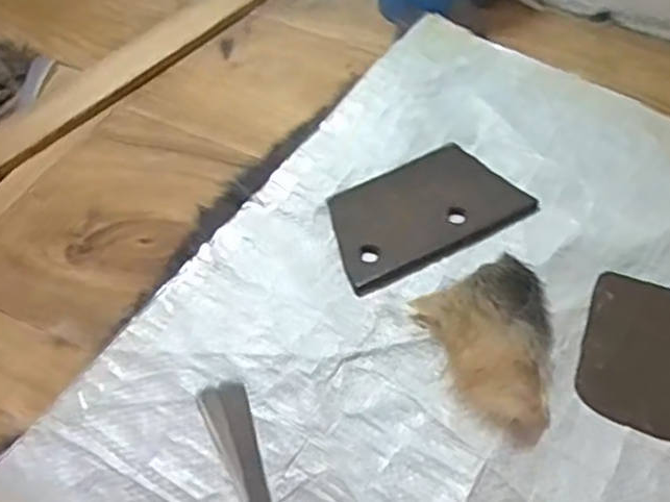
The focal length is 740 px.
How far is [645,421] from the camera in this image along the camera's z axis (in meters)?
0.489

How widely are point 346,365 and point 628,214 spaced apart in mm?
271

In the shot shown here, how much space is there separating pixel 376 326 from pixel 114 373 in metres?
0.185

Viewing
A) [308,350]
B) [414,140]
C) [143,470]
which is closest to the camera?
[143,470]

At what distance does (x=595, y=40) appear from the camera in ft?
2.527

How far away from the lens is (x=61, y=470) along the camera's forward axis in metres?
0.458

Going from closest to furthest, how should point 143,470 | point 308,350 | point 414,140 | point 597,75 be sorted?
1. point 143,470
2. point 308,350
3. point 414,140
4. point 597,75

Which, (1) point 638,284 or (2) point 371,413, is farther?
(1) point 638,284

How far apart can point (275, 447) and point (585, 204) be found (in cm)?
32.6

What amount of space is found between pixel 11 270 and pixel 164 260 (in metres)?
0.118

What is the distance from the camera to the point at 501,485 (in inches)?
17.75

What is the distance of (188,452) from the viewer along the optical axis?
467 mm

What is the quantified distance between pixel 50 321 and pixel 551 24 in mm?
576

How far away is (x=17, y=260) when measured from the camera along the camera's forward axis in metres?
0.584

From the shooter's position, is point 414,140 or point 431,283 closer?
point 431,283

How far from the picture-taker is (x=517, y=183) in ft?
2.061

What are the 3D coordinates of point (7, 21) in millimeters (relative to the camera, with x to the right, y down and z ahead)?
(-383, -269, 873)

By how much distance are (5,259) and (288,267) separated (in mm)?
223

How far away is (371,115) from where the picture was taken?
2.155 ft

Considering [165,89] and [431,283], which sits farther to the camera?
[165,89]

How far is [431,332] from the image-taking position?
20.74 inches

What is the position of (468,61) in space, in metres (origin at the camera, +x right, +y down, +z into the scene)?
(0.130, -0.184, 0.717)

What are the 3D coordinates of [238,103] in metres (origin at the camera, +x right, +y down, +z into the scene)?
(-0.091, -0.139, 0.699)
